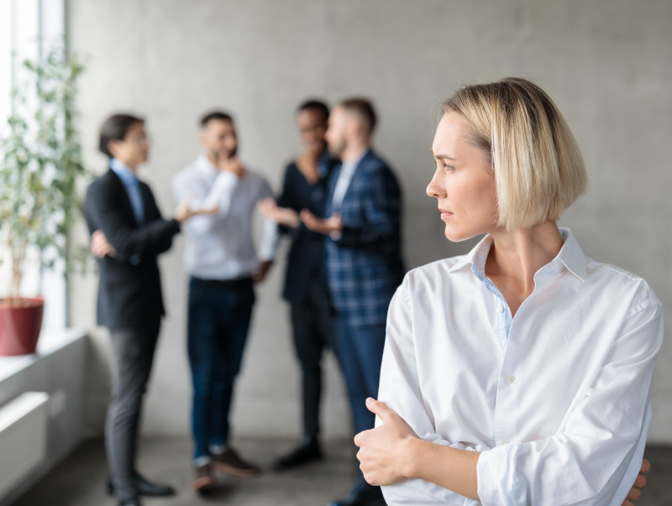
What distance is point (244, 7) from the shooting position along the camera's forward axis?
344 cm

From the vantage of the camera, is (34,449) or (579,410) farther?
(34,449)

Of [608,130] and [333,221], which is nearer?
[333,221]

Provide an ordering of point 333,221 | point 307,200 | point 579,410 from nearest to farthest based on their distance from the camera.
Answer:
1. point 579,410
2. point 333,221
3. point 307,200

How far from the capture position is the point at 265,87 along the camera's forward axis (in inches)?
137

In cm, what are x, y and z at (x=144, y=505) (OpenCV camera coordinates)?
(-94, 124, 277)

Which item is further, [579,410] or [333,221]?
[333,221]

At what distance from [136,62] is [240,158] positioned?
2.84 ft

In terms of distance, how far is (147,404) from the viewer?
3.68m

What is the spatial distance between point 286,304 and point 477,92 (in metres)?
2.67

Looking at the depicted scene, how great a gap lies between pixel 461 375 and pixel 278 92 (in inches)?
108

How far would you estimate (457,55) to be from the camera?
340 centimetres

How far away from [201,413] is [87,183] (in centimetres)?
165

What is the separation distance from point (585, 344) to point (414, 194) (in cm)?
251

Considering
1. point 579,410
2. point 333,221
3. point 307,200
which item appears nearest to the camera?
point 579,410

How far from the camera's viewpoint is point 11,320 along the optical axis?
9.20 ft

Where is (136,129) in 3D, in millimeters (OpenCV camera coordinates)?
(-989, -612, 2801)

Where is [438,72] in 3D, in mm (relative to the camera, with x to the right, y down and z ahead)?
(617, -1092, 3416)

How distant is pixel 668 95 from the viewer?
3367 mm

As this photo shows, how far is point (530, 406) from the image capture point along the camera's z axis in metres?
1.07

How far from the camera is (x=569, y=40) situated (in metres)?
3.37

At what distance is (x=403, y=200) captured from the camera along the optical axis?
3.54 m

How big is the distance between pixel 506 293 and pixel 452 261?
0.15 meters
